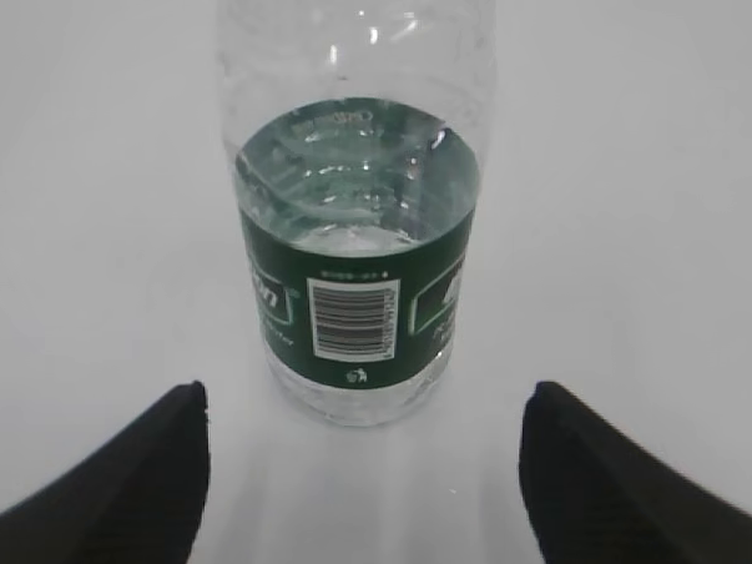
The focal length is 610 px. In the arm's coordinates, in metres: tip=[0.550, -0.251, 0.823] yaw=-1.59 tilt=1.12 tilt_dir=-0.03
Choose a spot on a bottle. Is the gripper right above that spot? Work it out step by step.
Bottle: pixel (302, 80)
Spot straight below the gripper: (356, 520)
Error right in the image ≈ -0.026 m
Error up in the image ≈ 0.241 m
Image right, in the arm's axes = (cos(yaw), sin(yaw)) = (cos(-1.59), sin(-1.59)) = (-0.019, -1.000)
Image up, in the arm's axes = (-sin(yaw), cos(yaw)) = (1.000, -0.019)
Move = error right · image right + error up · image up = -0.026 · (-0.019, -1.000) + 0.241 · (1.000, -0.019) = (0.241, 0.021) m
Goal = tip + move = (0.550, -0.251) + (0.241, 0.021) = (0.791, -0.230) m
Length of the move = √(0.241² + 0.021²) = 0.242 m
Lined up (within 0.02 m)? 0.242 ≥ 0.02, so no
